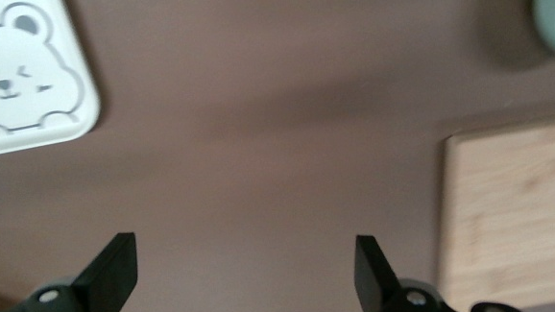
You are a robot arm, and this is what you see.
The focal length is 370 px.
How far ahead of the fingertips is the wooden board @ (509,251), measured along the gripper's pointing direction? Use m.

Looks like 0.222 metres.

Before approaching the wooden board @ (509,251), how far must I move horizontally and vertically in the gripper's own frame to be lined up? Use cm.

You'd move 26.9 centimetres right and 12.2 centimetres down.

